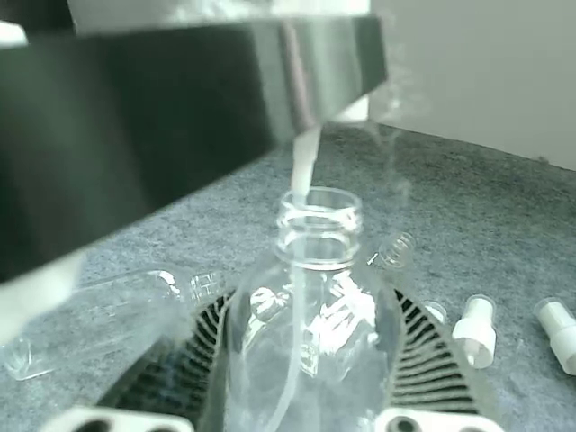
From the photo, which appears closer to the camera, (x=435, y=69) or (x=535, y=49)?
(x=535, y=49)

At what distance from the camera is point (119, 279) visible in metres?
0.277

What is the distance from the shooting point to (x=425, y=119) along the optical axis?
1.479ft

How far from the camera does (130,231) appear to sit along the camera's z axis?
318 mm

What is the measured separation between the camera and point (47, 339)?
23.9cm

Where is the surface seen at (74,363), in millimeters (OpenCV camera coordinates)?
(-125, 82, 227)

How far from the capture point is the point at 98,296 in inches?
10.44

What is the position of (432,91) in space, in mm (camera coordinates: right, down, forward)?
(142, -133, 431)

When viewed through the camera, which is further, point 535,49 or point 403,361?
point 535,49

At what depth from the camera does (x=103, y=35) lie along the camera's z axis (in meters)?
0.050

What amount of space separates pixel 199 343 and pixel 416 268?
22.3cm

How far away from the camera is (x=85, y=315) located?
0.253 m

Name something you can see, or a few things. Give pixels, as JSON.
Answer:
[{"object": "clear bottle", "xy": [317, 234]}]

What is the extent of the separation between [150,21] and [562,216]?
0.557 meters

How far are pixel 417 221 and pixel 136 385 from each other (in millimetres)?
286

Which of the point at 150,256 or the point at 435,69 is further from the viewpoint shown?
the point at 435,69

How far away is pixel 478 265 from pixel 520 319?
49 mm

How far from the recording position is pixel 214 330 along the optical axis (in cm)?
9.9
